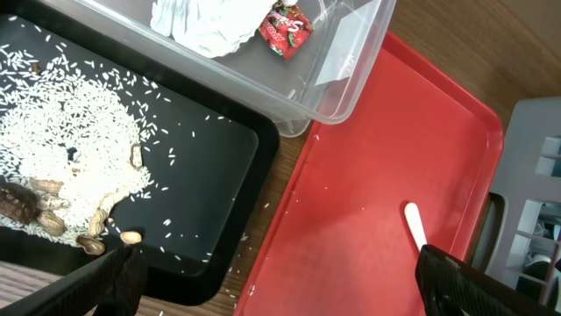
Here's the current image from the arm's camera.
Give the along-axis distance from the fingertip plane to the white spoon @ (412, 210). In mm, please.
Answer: 237
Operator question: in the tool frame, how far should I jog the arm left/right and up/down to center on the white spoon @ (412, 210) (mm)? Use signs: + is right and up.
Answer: +173, -154
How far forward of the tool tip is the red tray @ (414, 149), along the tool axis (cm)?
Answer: 27.9
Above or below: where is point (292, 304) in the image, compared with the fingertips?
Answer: below
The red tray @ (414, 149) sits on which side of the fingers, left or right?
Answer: right
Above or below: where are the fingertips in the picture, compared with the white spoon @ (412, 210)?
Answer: below
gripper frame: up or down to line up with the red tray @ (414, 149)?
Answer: down
